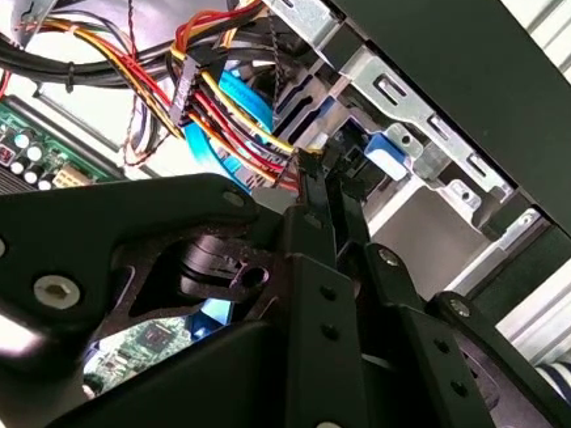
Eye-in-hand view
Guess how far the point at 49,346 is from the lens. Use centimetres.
approx. 6.5 centimetres

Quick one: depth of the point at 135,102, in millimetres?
approx. 321 millimetres

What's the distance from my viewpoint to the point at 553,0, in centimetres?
approx. 33.6 centimetres

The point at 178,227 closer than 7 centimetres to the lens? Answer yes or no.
no

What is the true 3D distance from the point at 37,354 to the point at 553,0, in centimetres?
approx. 37.4 centimetres

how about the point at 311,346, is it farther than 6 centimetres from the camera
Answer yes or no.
yes

